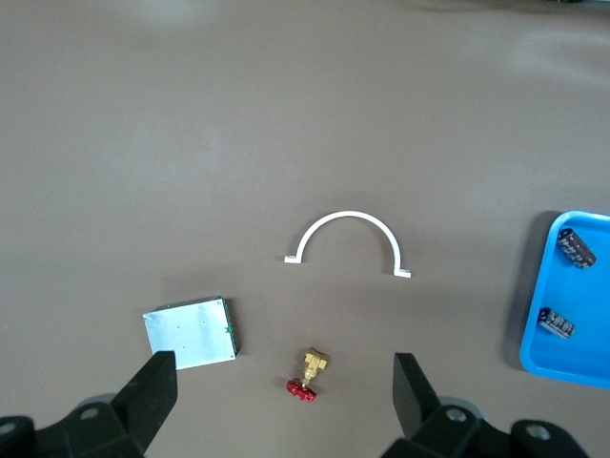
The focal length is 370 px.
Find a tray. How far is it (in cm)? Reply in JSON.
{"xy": [575, 291], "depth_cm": 59.0}
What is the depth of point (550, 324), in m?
0.574
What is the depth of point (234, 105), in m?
0.582
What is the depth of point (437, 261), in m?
0.593
